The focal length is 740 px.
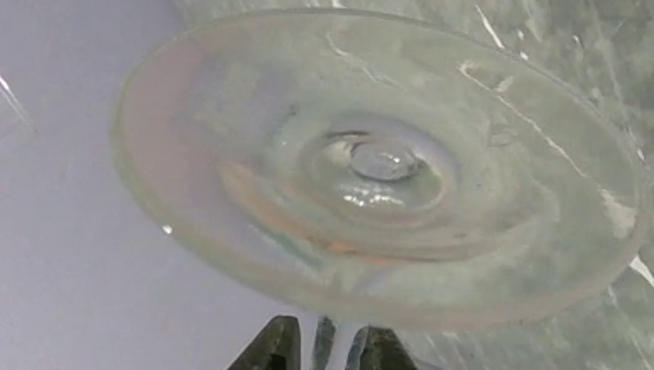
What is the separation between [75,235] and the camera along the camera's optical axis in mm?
722

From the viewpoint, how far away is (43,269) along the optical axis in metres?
0.713

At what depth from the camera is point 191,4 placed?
654 mm

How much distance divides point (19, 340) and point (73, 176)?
0.541 feet

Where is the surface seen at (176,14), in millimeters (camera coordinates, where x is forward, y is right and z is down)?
(764, -151, -170)

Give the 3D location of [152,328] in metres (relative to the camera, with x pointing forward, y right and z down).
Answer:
(0.722, -0.171, 0.142)

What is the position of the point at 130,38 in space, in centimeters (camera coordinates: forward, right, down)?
(75.4, -19.4, -14.5)

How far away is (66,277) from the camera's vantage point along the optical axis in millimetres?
716

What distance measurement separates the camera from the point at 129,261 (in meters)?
0.727

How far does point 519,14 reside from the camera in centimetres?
22.7

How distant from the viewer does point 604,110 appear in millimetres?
217

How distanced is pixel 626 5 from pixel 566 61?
0.036 meters

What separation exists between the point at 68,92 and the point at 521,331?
526 millimetres

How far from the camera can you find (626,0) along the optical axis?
183 millimetres

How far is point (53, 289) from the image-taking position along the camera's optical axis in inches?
28.03

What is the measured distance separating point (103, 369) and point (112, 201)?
163 mm
